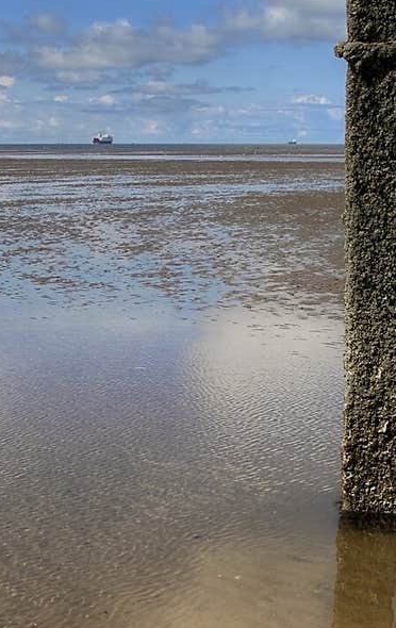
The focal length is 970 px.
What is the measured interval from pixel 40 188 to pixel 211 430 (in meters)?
40.0

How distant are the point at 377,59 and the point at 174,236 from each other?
20815 millimetres

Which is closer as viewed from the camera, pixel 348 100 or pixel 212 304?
pixel 348 100

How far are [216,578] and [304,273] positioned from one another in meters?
14.9

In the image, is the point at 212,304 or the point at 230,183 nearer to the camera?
the point at 212,304

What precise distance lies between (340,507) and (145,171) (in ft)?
211

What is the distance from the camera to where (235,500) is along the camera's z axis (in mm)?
8242

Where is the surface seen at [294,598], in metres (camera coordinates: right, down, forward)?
(0.67, 1.95, 6.59)

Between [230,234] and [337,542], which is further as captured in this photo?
[230,234]

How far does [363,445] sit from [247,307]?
9.70 metres

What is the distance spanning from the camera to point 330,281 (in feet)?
66.3

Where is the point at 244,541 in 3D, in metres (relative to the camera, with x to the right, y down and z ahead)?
(0.36, 1.76, 7.45)

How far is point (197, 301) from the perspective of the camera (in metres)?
18.0

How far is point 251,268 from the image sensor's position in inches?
867

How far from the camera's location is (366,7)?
24.5 feet

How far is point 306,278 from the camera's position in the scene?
2060 cm

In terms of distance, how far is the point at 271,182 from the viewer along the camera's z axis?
2125 inches

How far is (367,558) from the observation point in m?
7.25

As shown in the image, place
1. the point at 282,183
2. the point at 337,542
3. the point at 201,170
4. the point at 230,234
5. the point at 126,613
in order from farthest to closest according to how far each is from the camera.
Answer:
the point at 201,170 → the point at 282,183 → the point at 230,234 → the point at 337,542 → the point at 126,613

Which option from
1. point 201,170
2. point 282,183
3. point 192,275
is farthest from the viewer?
point 201,170

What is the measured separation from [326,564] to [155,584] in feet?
4.31

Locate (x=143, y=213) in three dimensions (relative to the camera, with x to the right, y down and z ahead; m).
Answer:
(-1.99, -3.54, 35.48)

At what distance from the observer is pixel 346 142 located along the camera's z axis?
25.4 feet
